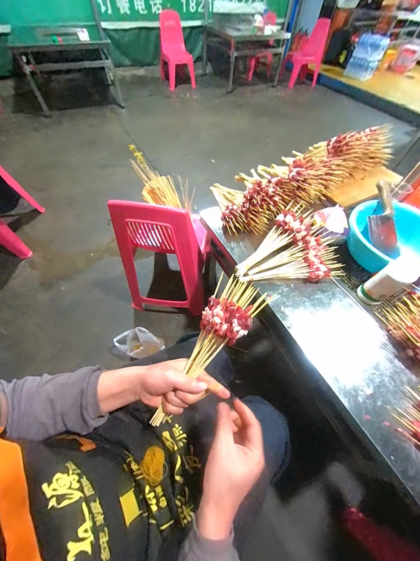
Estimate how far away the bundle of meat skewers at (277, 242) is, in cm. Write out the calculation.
Edge pixels: (234, 272), (310, 272)
True size ~ 22.9 cm
Size in pixels = 310 - 234 = 76 px
Focal length ~ 210 px
Distance from the camera = focal length * true size / size in pixels = 210 * 22.9 / 76 = 63.3 cm
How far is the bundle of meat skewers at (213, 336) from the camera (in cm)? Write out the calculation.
Edge pixels: (251, 283), (153, 427)
True size ~ 29.3 cm
Size in pixels = sqrt((251 - 153)**2 + (427 - 283)**2) = 174 px
Distance from the camera = focal length * true size / size in pixels = 210 * 29.3 / 174 = 35.4 cm
